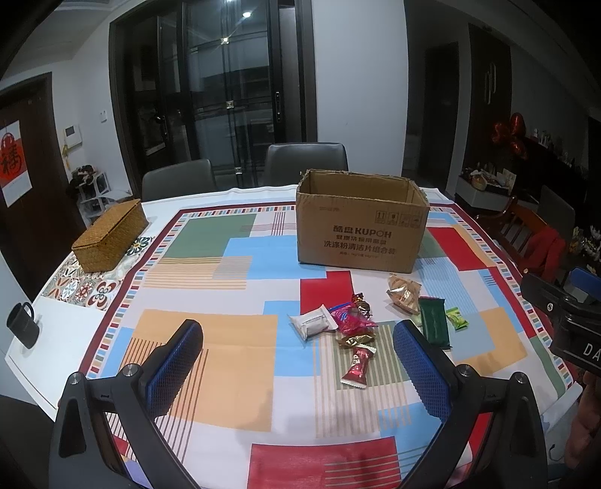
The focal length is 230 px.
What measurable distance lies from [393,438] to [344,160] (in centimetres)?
102.5

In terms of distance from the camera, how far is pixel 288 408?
0.819 feet

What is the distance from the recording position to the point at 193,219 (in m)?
0.665

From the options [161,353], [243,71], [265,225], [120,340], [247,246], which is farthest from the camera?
[243,71]

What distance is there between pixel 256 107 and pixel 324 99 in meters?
0.465

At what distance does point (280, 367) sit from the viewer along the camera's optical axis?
0.298 m

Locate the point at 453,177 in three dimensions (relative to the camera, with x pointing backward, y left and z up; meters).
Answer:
(-2.220, -1.891, 0.949)

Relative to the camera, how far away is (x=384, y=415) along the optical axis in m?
0.230

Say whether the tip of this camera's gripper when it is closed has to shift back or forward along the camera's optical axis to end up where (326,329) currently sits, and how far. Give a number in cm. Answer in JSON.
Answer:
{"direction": "forward", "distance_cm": 20.5}

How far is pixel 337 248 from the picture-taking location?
0.426 m

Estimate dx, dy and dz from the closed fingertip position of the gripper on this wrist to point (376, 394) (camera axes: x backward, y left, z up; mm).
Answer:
(-125, -105, -149)

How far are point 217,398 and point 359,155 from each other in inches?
59.76

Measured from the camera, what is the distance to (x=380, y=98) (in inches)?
44.72

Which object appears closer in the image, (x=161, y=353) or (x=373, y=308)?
(x=161, y=353)

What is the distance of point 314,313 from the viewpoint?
0.341m

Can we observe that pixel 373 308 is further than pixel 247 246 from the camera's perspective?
No

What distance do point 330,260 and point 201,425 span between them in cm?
36.4

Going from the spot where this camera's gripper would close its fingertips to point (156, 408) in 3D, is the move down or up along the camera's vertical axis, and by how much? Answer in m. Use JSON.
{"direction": "down", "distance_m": 0.019}

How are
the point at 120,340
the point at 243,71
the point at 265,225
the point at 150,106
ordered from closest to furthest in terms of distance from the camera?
the point at 120,340 < the point at 265,225 < the point at 243,71 < the point at 150,106

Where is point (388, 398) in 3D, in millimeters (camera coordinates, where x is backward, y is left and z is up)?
(-248, -121, -189)

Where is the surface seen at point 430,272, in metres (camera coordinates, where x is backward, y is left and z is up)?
(-0.425, -0.276, -0.036)

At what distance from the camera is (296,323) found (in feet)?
1.082

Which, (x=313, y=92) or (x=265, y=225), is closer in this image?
(x=265, y=225)

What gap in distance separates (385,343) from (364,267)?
6.48 inches

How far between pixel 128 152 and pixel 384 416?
2.188 metres

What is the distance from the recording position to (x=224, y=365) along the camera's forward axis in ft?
0.979

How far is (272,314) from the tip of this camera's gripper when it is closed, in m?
0.254
